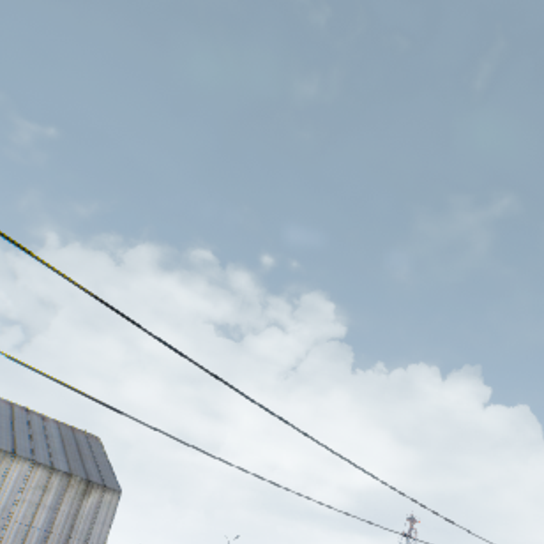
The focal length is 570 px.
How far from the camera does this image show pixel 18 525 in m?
41.0

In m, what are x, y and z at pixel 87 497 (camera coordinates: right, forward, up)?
(-14.11, 44.86, -17.95)

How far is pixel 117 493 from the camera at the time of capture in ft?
152

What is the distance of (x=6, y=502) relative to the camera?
41.3 meters

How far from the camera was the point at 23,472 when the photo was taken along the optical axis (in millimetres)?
43105

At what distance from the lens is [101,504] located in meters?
45.2

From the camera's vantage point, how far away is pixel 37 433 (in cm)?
5029

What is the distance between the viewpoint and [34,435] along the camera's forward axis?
49.4m

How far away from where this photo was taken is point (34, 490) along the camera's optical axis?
42.9 meters

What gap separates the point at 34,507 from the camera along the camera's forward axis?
42.2 meters
